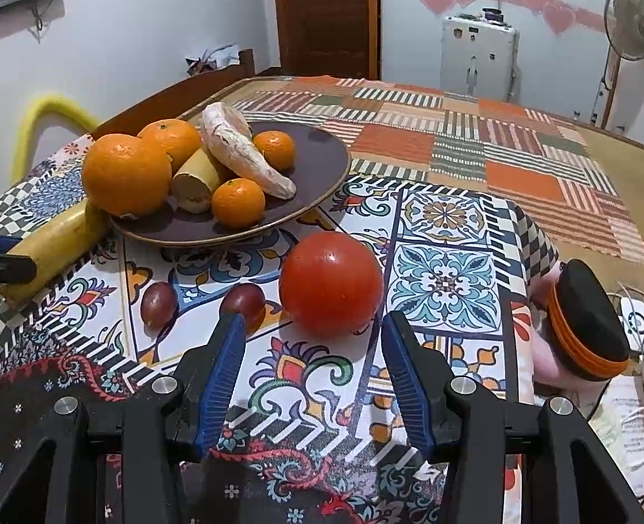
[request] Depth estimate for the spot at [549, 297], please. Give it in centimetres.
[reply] 33.3
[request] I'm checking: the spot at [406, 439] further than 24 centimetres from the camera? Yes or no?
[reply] no
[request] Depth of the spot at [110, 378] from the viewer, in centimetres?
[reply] 14.3
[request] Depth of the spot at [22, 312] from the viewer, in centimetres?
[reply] 17.1
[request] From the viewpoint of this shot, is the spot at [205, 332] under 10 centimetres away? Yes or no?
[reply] no
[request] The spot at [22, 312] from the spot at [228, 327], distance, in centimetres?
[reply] 19.3
